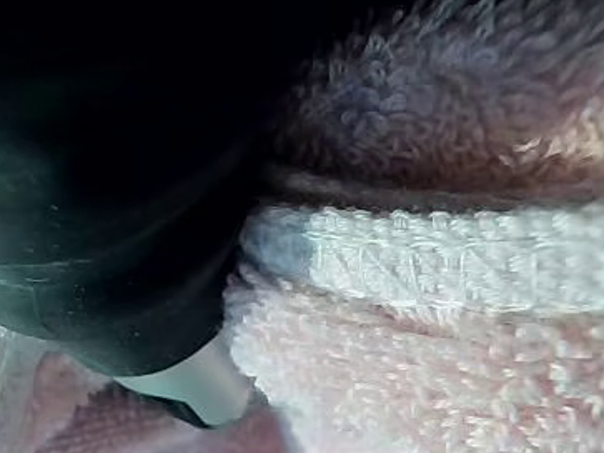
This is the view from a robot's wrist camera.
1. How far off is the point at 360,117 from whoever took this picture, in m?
0.063 metres.
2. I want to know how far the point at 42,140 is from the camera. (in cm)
5.9 centimetres, roughly.
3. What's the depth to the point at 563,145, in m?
Estimated at 0.059 metres.
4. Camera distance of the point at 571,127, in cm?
Depth: 6.0 centimetres.
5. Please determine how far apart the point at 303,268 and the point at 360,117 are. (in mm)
~20 millimetres
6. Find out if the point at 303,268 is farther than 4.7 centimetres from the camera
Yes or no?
yes
